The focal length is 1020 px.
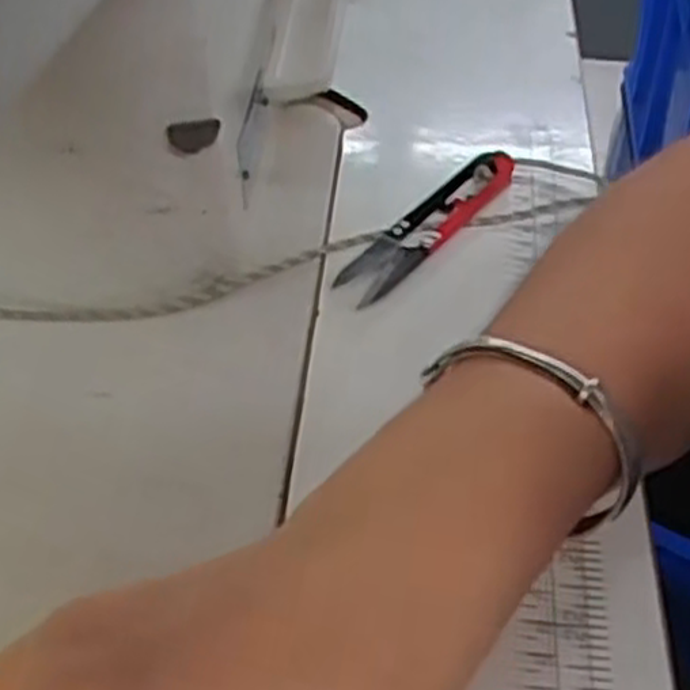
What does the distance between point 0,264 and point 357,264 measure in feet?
0.417

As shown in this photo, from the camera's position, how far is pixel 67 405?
1.125ft

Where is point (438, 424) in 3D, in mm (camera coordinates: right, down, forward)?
(22, 19, 239)

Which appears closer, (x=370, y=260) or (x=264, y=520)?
(x=264, y=520)

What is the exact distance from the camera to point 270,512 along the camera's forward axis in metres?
0.311

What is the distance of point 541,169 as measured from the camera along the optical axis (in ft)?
1.384

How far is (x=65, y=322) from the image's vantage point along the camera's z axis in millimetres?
373

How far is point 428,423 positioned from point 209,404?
0.389 feet

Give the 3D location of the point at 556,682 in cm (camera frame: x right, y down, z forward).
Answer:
(5.7, 9.1, 26.8)

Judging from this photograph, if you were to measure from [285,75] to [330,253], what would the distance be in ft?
0.224

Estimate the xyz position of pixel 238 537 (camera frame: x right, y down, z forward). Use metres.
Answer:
(-0.032, 0.058, 0.307)

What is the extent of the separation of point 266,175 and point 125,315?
0.090m

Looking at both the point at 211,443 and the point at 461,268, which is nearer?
the point at 211,443

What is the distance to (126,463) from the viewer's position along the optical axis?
32.1 centimetres

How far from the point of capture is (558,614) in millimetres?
283

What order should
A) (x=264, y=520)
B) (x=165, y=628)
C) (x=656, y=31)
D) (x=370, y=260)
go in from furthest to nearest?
(x=656, y=31) > (x=370, y=260) > (x=264, y=520) > (x=165, y=628)

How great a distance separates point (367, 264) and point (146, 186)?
0.091m

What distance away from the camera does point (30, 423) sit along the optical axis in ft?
1.105

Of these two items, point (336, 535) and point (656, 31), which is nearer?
point (336, 535)

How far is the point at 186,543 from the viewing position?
0.305 meters

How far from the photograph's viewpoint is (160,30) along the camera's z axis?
302mm

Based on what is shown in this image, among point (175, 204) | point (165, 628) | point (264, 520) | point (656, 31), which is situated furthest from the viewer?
point (656, 31)

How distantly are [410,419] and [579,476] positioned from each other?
43 millimetres
